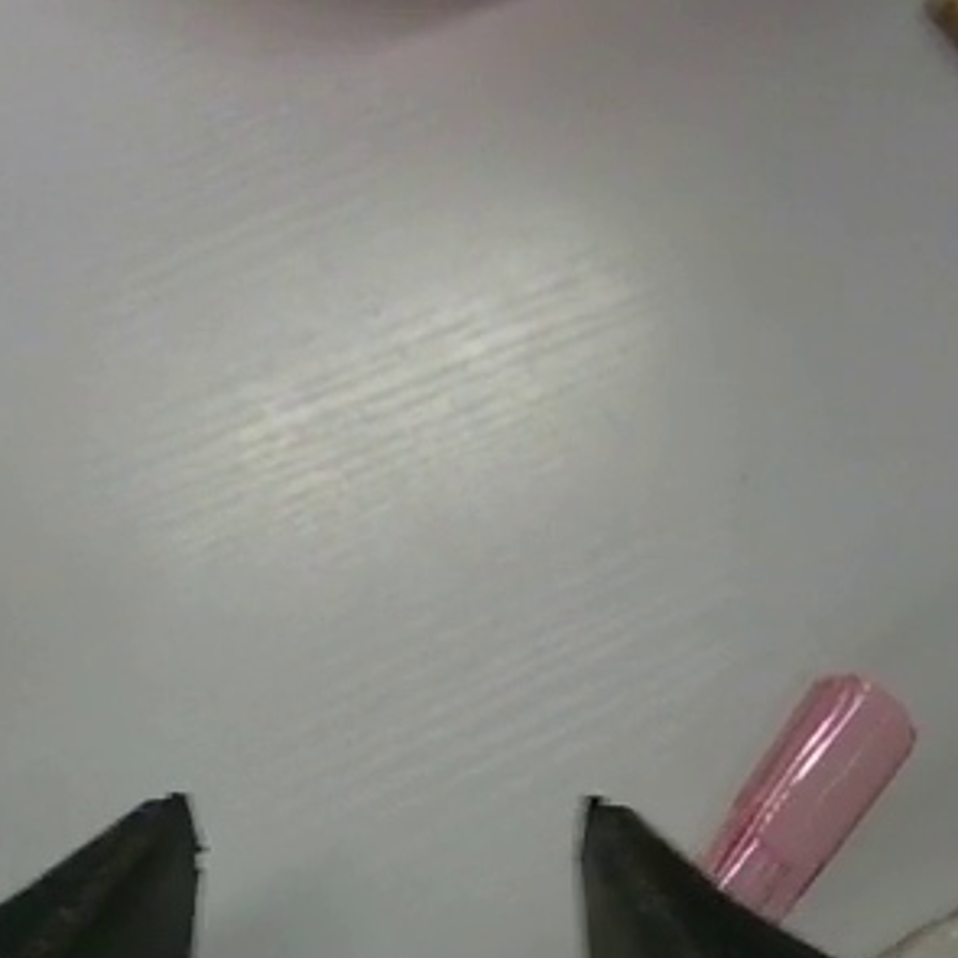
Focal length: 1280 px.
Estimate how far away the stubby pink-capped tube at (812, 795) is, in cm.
31.4
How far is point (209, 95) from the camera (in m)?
0.28
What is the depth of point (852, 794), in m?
0.31
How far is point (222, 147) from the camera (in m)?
0.28
